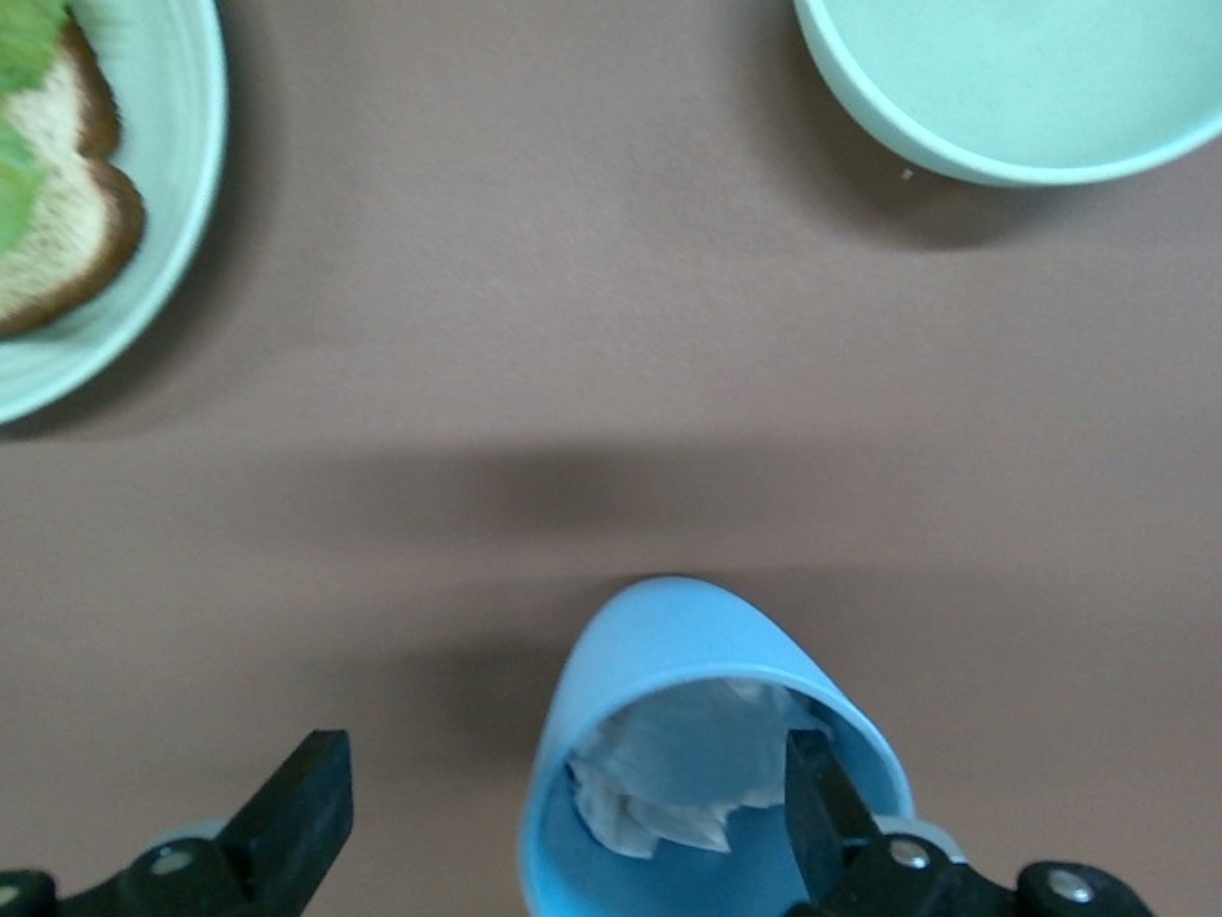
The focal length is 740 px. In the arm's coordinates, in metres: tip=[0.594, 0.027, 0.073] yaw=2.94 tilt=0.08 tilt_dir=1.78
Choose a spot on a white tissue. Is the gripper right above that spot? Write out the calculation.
White tissue: at (690, 755)
Where the gripper would land: (573, 703)
Gap right in the image ≈ 0.029 m
Gap up in the image ≈ -0.019 m
Image right, in the arm's axes = (cos(yaw), sin(yaw)) = (cos(2.94), sin(2.94)) = (-0.980, 0.200)
Image up, in the arm's axes = (-sin(yaw), cos(yaw)) = (-0.200, -0.980)
Move = gap right × image right + gap up × image up = 0.029 × (-0.980, 0.200) + (-0.019) × (-0.200, -0.980) = (-0.025, 0.024) m
Target = tip + move = (0.594, 0.027) + (-0.025, 0.024) = (0.569, 0.051) m
Length of the move = √((-0.025)² + 0.024²) = 0.035 m
Lined up (within 0.02 m)? 0.035 ≥ 0.02, so no
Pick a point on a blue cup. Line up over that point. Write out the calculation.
Blue cup: at (673, 631)
Where the gripper would land: (573, 703)
Gap right in the image ≈ 0.024 m
Gap up in the image ≈ 0.020 m
Image right, in the arm's axes = (cos(yaw), sin(yaw)) = (cos(2.94), sin(2.94)) = (-0.980, 0.200)
Image up, in the arm's axes = (-sin(yaw), cos(yaw)) = (-0.200, -0.980)
Move = gap right × image right + gap up × image up = 0.024 × (-0.980, 0.200) + 0.020 × (-0.200, -0.980) = (-0.028, -0.015) m
Target = tip + move = (0.594, 0.027) + (-0.028, -0.015) = (0.566, 0.012) m
Length of the move = √((-0.028)² + (-0.015)²) = 0.032 m
Lined up before moving (within 0.02 m)? 0.032 ≥ 0.02, so no
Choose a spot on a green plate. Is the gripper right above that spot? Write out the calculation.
Green plate: at (159, 48)
Where the gripper would land: (573, 703)
Gap right in the image ≈ -0.115 m
Gap up in the image ≈ 0.174 m
Image right, in the arm's axes = (cos(yaw), sin(yaw)) = (cos(2.94), sin(2.94)) = (-0.980, 0.200)
Image up, in the arm's axes = (-sin(yaw), cos(yaw)) = (-0.200, -0.980)
Move = gap right × image right + gap up × image up = -0.115 × (-0.980, 0.200) + 0.174 × (-0.200, -0.980) = (0.078, -0.194) m
Target = tip + move = (0.594, 0.027) + (0.078, -0.194) = (0.672, -0.167) m
Length of the move = √(0.078² + (-0.194)²) = 0.209 m
Lined up (within 0.02 m)? 0.209 ≥ 0.02, so no
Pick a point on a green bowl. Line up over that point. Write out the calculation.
Green bowl: at (986, 90)
Where the gripper would land: (573, 703)
Gap right in the image ≈ 0.123 m
Gap up in the image ≈ 0.160 m
Image right, in the arm's axes = (cos(yaw), sin(yaw)) = (cos(2.94), sin(2.94)) = (-0.980, 0.200)
Image up, in the arm's axes = (-sin(yaw), cos(yaw)) = (-0.200, -0.980)
Move = gap right × image right + gap up × image up = 0.123 × (-0.980, 0.200) + 0.160 × (-0.200, -0.980) = (-0.153, -0.132) m
Target = tip + move = (0.594, 0.027) + (-0.153, -0.132) = (0.441, -0.105) m
Length of the move = √((-0.153)² + (-0.132)²) = 0.202 m
Lined up before moving (within 0.02 m)? 0.202 ≥ 0.02, so no
